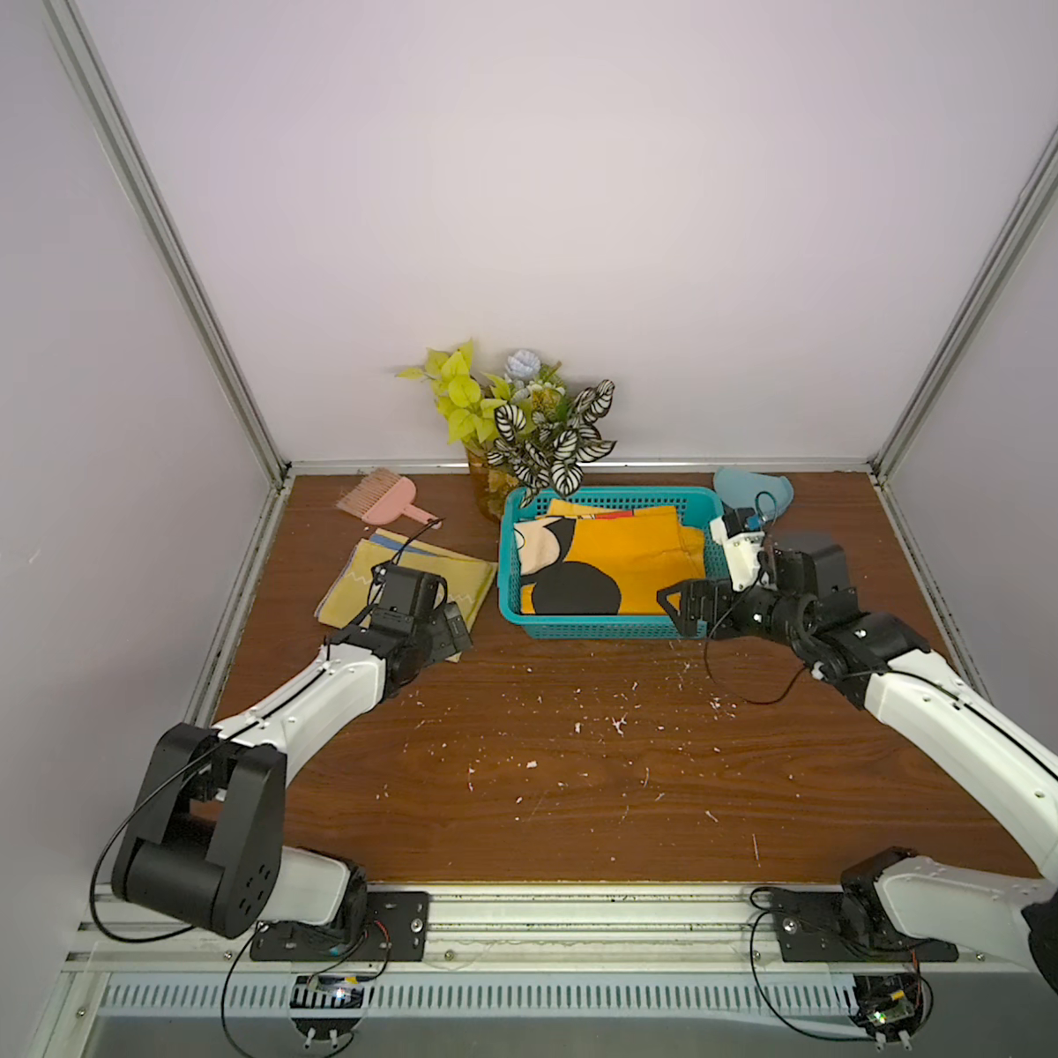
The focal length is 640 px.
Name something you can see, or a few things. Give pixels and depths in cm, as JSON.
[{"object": "artificial potted plant", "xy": [529, 428], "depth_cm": 93.6}]
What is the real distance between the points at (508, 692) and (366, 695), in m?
0.357
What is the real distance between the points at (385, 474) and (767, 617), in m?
0.793
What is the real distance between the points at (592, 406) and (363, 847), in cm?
70.6
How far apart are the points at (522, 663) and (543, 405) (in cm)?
39.1
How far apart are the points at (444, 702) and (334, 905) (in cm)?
32.6
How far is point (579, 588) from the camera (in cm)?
98.2
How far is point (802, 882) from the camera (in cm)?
77.9
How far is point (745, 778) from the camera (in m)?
0.865
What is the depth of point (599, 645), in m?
0.990
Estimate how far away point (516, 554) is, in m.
1.014
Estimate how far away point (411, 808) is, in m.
0.841
